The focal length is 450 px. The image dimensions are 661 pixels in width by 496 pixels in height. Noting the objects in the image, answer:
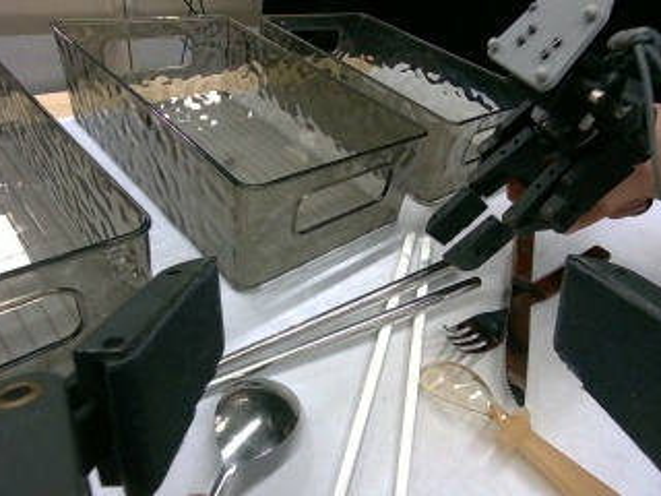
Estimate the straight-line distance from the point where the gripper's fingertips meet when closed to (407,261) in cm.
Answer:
20.4

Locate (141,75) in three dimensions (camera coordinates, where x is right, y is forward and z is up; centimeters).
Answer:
(-17.3, 41.9, 15.8)

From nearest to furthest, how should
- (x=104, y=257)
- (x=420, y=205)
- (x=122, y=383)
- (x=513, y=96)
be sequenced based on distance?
1. (x=122, y=383)
2. (x=104, y=257)
3. (x=420, y=205)
4. (x=513, y=96)

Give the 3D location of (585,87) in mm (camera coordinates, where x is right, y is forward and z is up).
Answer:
(128, 217, 81)

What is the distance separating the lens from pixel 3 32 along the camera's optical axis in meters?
1.266

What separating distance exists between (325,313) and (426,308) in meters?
0.065

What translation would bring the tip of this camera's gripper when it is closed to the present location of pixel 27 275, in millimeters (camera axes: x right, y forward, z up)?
(-122, 50, -2)

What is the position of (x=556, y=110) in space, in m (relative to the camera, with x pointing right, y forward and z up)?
(0.128, 0.245, 0.077)

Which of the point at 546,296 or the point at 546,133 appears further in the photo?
the point at 546,296

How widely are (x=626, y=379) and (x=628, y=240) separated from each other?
382mm

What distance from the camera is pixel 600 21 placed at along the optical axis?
20.1 centimetres

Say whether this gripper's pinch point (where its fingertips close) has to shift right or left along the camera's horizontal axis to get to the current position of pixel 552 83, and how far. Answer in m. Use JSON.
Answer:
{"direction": "right", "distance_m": 0.093}

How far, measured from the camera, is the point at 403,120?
0.319 m

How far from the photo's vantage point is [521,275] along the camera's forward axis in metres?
0.310

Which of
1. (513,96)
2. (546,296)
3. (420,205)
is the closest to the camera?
(546,296)

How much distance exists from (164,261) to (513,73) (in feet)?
0.746

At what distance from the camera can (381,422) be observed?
221 millimetres

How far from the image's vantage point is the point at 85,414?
0.063m

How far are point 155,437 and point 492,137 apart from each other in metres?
0.280

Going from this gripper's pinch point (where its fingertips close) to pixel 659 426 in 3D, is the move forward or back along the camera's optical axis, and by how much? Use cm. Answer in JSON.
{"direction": "back", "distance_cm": 4.4}

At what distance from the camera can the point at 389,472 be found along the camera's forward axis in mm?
202

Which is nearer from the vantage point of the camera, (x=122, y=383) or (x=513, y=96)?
(x=122, y=383)

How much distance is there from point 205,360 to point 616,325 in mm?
76

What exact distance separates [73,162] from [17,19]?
54.81 inches

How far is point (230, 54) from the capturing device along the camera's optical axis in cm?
45.6

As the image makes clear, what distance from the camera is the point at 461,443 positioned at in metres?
0.217

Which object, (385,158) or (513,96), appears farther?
(513,96)
